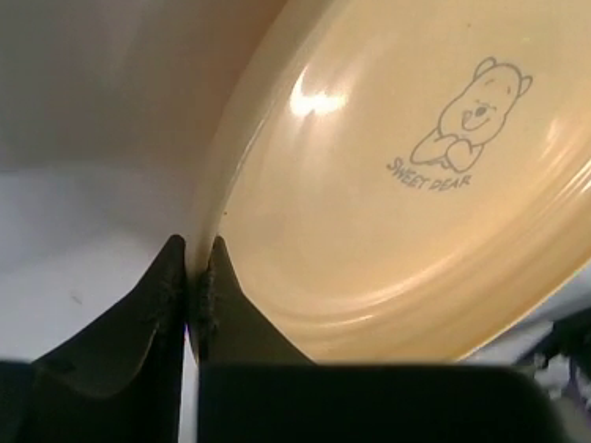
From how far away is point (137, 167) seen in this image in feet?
0.50

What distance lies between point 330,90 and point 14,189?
7.7 cm

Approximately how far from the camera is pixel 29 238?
150mm

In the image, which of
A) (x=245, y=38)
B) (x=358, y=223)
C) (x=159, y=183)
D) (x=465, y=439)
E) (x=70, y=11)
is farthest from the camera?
(x=358, y=223)

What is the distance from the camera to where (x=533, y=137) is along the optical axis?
0.688 feet

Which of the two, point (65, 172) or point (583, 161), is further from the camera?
point (583, 161)

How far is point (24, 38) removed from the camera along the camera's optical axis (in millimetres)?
109

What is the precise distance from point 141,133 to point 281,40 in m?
0.05

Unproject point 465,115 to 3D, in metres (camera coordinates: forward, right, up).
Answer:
(0.183, 0.048, 0.031)

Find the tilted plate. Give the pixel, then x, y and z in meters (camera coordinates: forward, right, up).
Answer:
(473, 107), at (0.183, 0.051, 0.033)

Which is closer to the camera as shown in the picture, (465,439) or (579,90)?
(465,439)

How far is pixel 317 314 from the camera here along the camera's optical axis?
0.21 m

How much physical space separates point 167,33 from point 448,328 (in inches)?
6.39

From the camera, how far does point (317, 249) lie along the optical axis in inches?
7.34

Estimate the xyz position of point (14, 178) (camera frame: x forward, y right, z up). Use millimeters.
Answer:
(133, -63, 9)

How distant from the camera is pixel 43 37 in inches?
4.35

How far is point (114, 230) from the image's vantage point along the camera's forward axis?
0.17 metres

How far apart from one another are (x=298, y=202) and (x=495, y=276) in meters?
0.11
